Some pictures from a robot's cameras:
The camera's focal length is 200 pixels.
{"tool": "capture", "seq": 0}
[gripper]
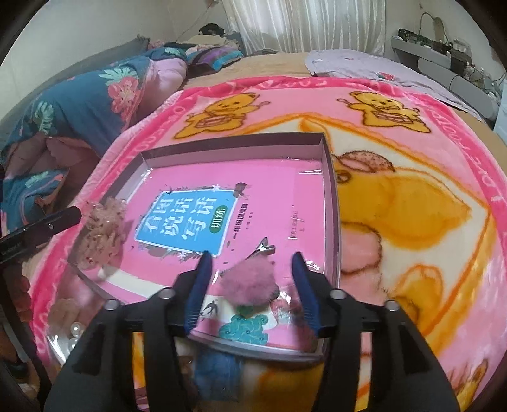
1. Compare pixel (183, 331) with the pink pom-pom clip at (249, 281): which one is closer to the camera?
pixel (183, 331)
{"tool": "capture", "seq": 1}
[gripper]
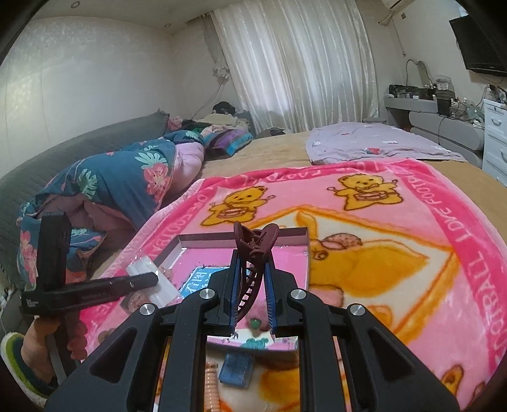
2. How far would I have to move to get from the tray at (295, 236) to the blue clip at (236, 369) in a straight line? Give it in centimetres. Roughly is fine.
approx. 25 centimetres
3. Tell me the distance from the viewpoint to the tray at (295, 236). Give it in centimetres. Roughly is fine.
approx. 35 centimetres
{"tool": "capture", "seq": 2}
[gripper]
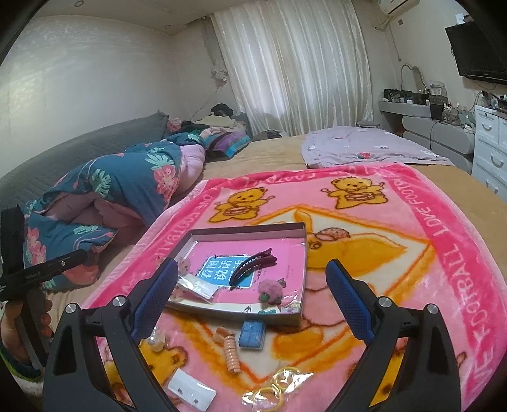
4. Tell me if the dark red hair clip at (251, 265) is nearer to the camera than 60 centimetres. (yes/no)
yes
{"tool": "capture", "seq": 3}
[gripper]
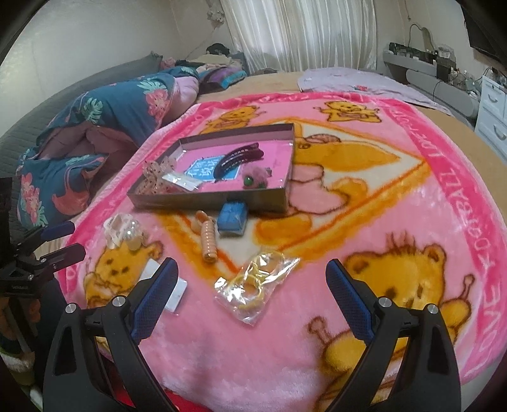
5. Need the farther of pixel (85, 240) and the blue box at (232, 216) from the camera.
pixel (85, 240)
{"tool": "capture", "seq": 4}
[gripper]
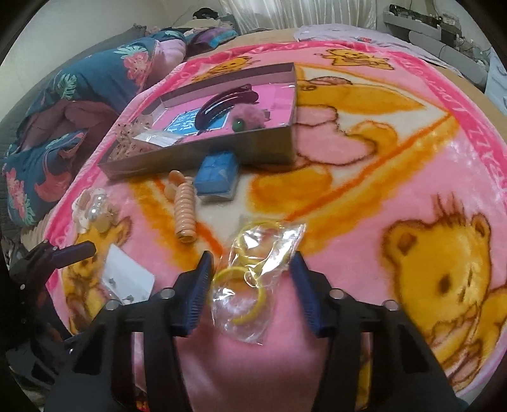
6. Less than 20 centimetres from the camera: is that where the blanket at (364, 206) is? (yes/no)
yes
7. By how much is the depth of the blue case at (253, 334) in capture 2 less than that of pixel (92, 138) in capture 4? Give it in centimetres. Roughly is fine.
25 centimetres
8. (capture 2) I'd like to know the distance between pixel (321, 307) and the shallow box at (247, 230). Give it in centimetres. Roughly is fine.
approx. 25 centimetres
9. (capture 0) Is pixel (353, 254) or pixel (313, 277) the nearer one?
pixel (313, 277)
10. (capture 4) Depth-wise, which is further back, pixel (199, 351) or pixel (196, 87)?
pixel (196, 87)
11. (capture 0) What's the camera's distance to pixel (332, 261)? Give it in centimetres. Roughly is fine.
approx. 12 centimetres
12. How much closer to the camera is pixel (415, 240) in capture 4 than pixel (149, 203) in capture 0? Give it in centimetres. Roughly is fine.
15 centimetres
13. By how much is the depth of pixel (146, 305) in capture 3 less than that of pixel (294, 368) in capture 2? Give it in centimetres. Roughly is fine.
11 centimetres
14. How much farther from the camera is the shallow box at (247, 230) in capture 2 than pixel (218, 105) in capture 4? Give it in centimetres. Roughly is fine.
21 centimetres
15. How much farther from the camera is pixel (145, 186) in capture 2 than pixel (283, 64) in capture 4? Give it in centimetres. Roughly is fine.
33 centimetres
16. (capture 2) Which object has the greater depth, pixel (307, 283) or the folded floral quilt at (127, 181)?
the folded floral quilt at (127, 181)
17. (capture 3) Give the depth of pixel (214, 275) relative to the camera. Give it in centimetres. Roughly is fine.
approx. 21 centimetres
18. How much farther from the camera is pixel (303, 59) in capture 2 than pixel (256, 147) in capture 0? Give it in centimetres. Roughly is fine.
175 centimetres
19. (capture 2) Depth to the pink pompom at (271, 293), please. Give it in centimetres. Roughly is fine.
approx. 28 centimetres
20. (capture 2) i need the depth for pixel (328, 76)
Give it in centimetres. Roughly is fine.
approx. 206 centimetres
